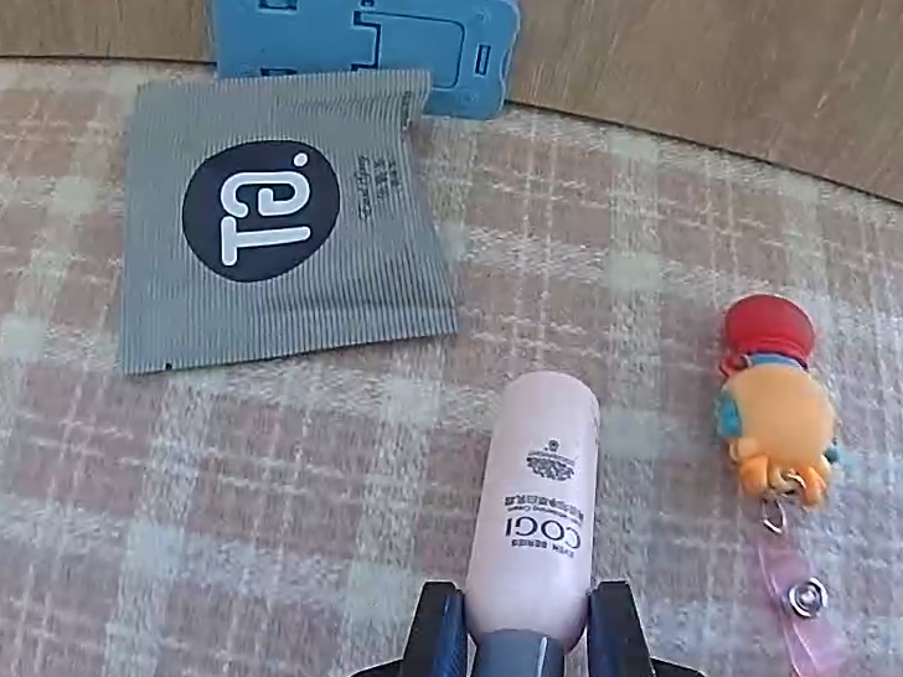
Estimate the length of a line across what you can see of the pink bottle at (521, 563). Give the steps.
True size ≈ 1.9 cm
Endpoints: (470, 558), (591, 572)
Size in the image = √((591 − 470)² + (572 − 558)²) = 122 px
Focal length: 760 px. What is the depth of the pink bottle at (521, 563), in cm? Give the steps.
Depth = focal length × true size ÷ size in the image = 760 × 1.9 ÷ 122 = 11.8 cm
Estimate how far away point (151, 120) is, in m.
0.14
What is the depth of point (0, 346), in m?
0.12
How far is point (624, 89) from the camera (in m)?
0.17
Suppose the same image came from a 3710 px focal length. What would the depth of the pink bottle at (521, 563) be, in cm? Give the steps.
Depth = focal length × true size ÷ size in the image = 3710 × 1.9 ÷ 122 = 57.8 cm
